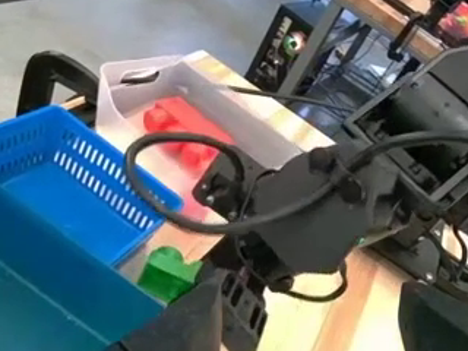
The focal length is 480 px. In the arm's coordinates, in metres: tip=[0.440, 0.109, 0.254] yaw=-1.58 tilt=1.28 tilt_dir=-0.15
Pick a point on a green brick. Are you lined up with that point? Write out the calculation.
Green brick: pixel (164, 271)
Where the gripper would land, going straight down: below the image
Offset right in the image ≈ -0.009 m
Offset up in the image ≈ 0.211 m
Image right, in the arm's axes = (cos(yaw), sin(yaw)) = (cos(-1.58), sin(-1.58)) = (-0.009, -1.000)
Image up, in the arm's axes = (-sin(yaw), cos(yaw)) = (1.000, -0.009)
Move = offset right × image right + offset up × image up = -0.009 × (-0.009, -1.000) + 0.211 × (1.000, -0.009) = (0.211, 0.007) m
Goal = tip + move = (0.440, 0.109) + (0.211, 0.007) = (0.651, 0.116) m
Length of the move = √(0.211² + 0.007²) = 0.211 m
Lined up (within 0.02 m)? 0.211 ≥ 0.02, so no
